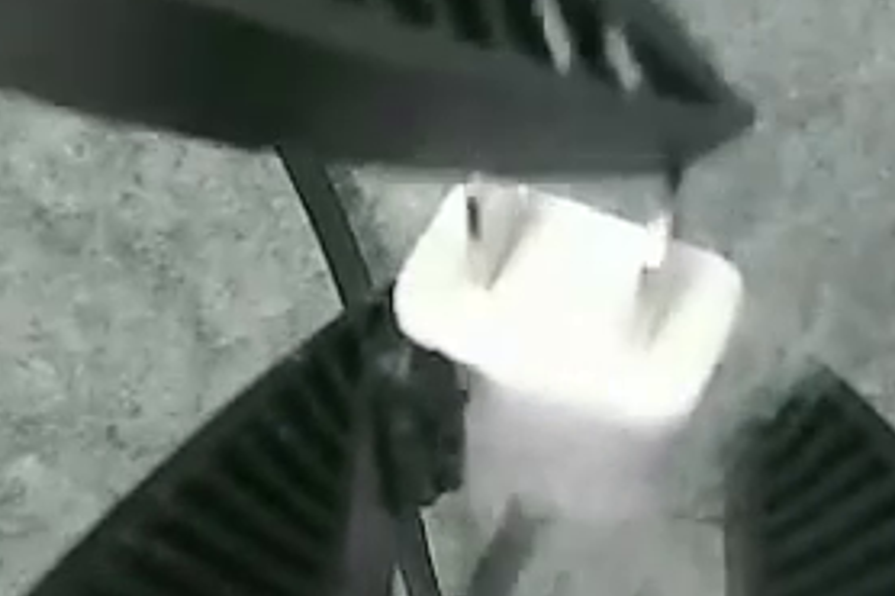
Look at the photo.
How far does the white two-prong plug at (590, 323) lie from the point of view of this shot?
About 11.1 cm

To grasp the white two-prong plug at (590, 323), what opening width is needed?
About 2.4 cm

